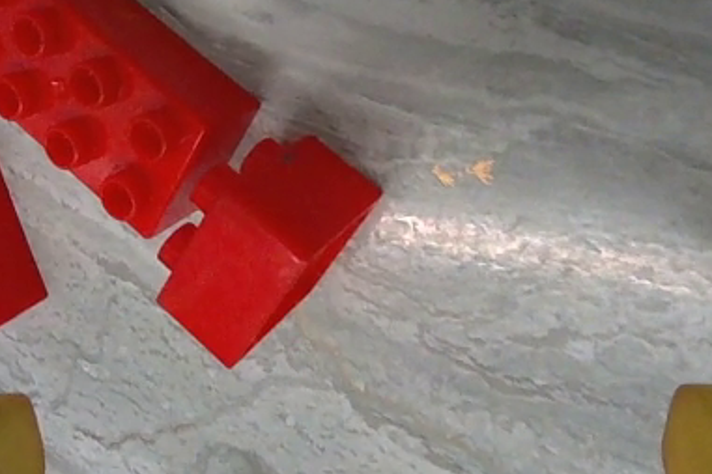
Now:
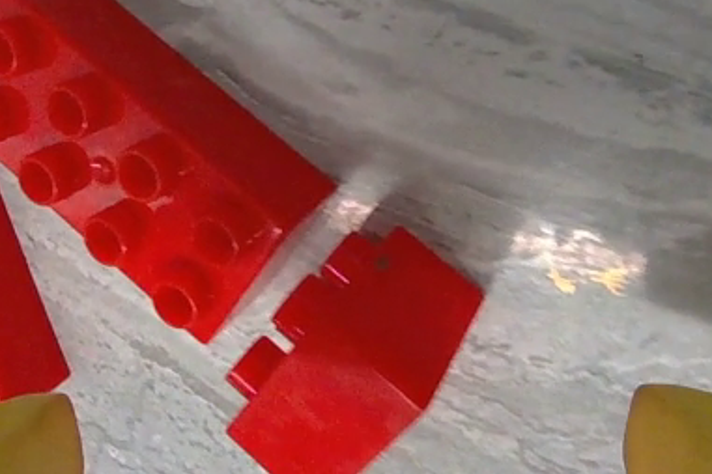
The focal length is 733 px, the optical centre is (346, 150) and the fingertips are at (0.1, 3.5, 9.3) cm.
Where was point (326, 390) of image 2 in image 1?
[231, 255]
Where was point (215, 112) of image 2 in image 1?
[155, 40]
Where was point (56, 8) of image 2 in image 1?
out of view
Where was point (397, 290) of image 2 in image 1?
[297, 178]
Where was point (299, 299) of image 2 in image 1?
[209, 181]
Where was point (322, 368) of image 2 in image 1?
[228, 236]
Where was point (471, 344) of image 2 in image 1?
[375, 239]
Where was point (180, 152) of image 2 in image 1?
[121, 69]
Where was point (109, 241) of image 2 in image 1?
[65, 148]
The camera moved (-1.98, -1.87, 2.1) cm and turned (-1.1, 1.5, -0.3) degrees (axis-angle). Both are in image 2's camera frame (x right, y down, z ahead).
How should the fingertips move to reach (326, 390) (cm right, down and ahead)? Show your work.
Match in image 1: (231, 255)
Lens distortion: small
Without the rotation = (231, 255) rotated by (1.1, -1.5, 0.3) degrees = (211, 240)
Parallax in y = 240 - 390 = -150 px
Pixels from centre = 240 - 150 = 90 px
Depth = (focal length × move down - pixels from centre × move ahead) / parallax = (733 × (-1.87) - 90 × 2.1) / (-150) = (-1370.71 - 189) / (-150) = -1559.71 / (-150) = 10.4 cm
Right of the camera = (x - centre x) × depth / focal length = (326 - 346) × 10.4 / 733 = -0.3 cm
Down from the camera = (y - centre y) × depth / focal length = (390 - 150) × 10.4 / 733 = 3.4 cm
From the fingertips = (right, down, depth) - fingertips = (-0.3, 3.4, 10.4) - (0.1, 3.5, 9.3) = (-0.4, -0.1, 1.1) cm
Would the fingertips close on that exact spot? maybe
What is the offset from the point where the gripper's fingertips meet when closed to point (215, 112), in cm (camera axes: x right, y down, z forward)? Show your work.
Match in image 1: (155, 40)
Lens distortion: small
Without the rotation = (155, 40) rotated by (1.1, -1.5, 0.3) degrees = (134, 24)
Parallax in y = 24 - 112 = -88 px
Pixels from centre = 24 - 150 = -126 px
Depth = (focal length × move down - pixels from centre × move ahead) / parallax = (733 × (-1.87) - (-126) × 2.1) / (-88) = (-1370.71 - (-264.6)) / (-88) = -1106.11 / (-88) = 12.6 cm
Right of the camera = (x - centre x) × depth / focal length = (215 - 346) × 12.6 / 733 = -2.3 cm
Down from the camera = (y - centre y) × depth / focal length = (112 - 150) × 12.6 / 733 = -0.7 cm
From the fingertips = (right, down, depth) - fingertips = (-2.3, -0.7, 12.6) - (0.1, 3.5, 9.3) = (-2.4, -4.2, 3.3) cm
Would the fingertips close on that exact spot? no
